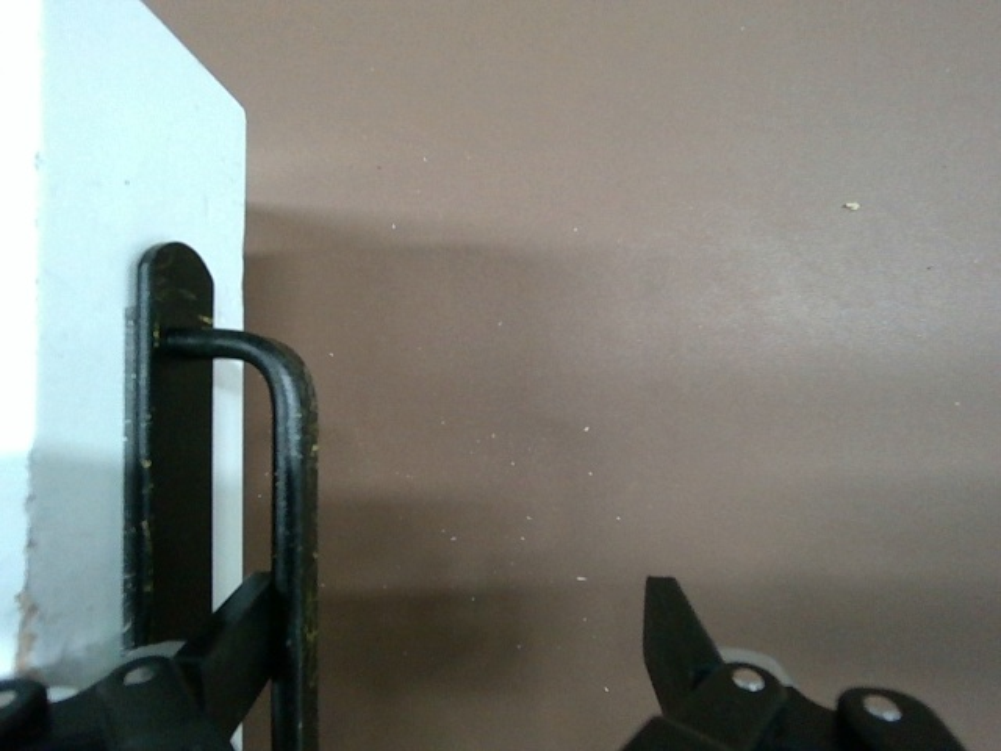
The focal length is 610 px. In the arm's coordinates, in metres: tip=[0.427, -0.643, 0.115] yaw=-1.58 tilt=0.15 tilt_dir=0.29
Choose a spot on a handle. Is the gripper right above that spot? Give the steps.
Handle: at (290, 518)
Where the gripper would land: (496, 527)
Offset right in the image ≈ -0.036 m
Offset up in the image ≈ 0.031 m
Image right, in the arm's axes = (cos(yaw), sin(yaw)) = (cos(-1.58), sin(-1.58)) = (-0.009, -1.000)
Image up, in the arm's axes = (-sin(yaw), cos(yaw)) = (1.000, -0.009)
Move = offset right × image right + offset up × image up = -0.036 × (-0.009, -1.000) + 0.031 × (1.000, -0.009) = (0.031, 0.036) m
New position = tip + move = (0.427, -0.643) + (0.031, 0.036) = (0.458, -0.607) m
Distance to move = √(0.031² + 0.036²) = 0.048 m
Lined up (within 0.02 m)? 0.048 ≥ 0.02, so no
